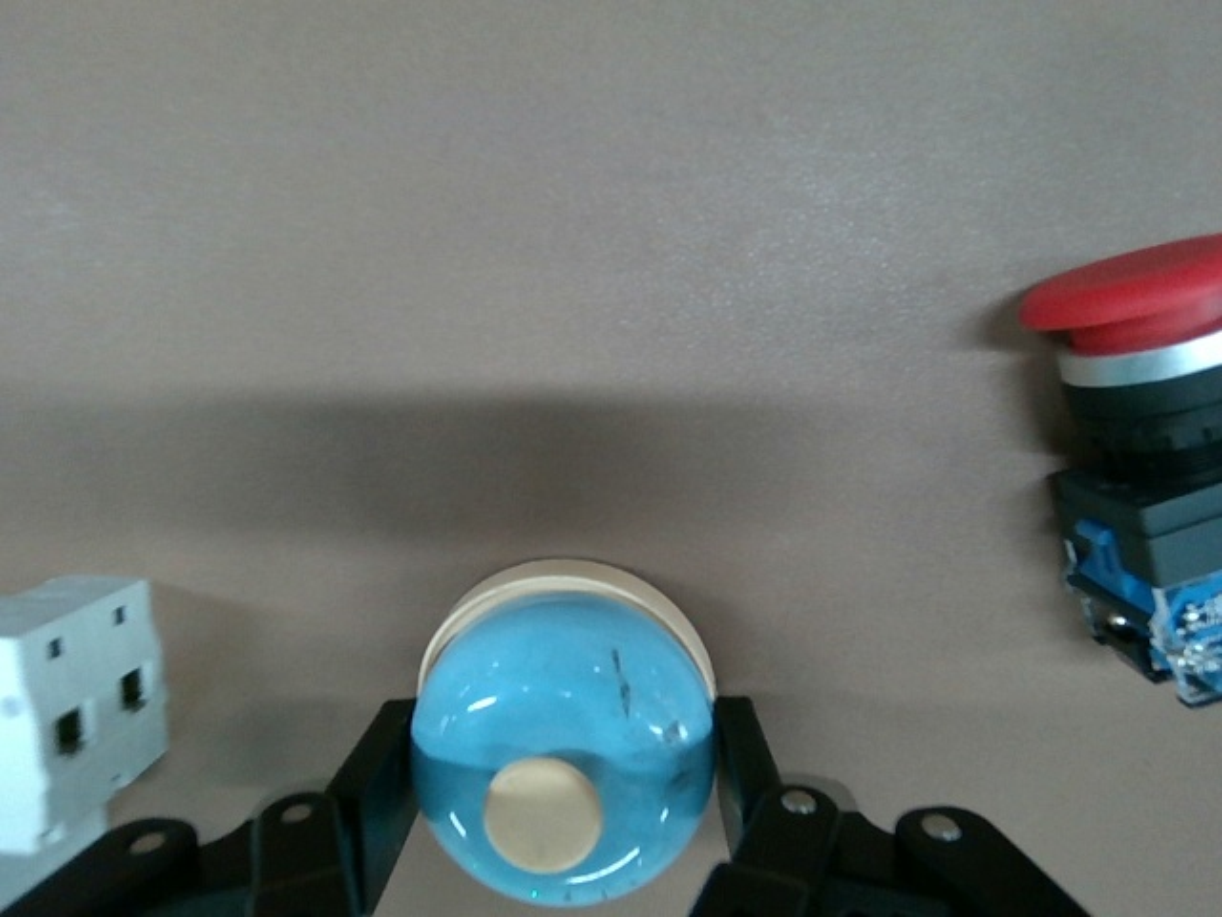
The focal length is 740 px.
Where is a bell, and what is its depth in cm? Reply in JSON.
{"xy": [564, 746], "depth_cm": 12.2}
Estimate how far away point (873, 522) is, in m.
0.155
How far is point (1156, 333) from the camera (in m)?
0.119
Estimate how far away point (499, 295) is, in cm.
15.1
